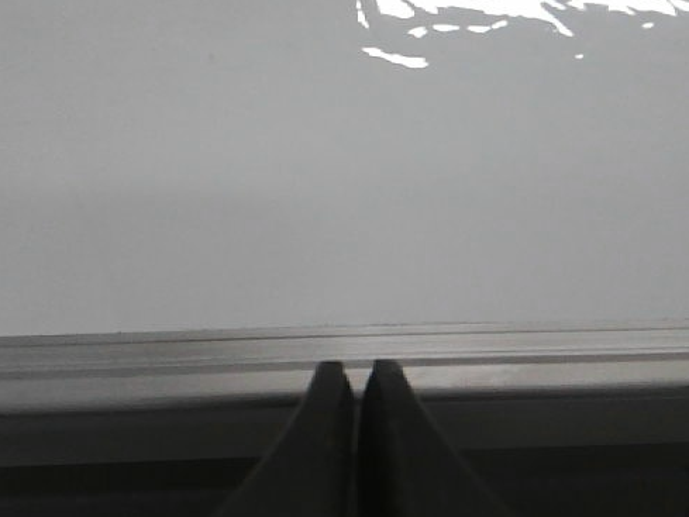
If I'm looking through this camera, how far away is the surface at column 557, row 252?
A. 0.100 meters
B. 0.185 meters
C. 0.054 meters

B

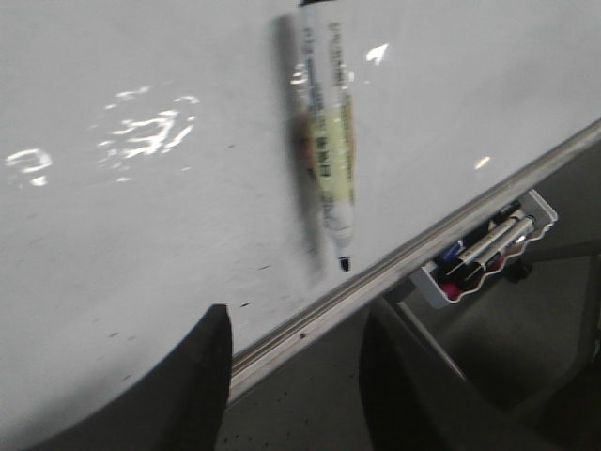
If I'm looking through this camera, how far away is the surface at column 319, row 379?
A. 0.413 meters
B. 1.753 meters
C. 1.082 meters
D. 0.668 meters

C

